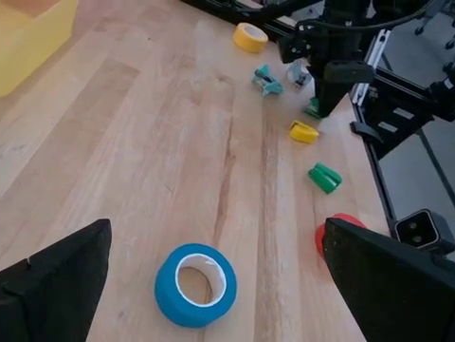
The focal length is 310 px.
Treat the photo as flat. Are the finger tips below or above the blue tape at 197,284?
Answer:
above
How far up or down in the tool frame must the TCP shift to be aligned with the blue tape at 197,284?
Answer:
down 4.7 in
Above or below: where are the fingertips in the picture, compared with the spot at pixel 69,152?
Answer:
below
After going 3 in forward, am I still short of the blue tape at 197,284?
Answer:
yes
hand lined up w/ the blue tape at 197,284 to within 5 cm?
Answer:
no
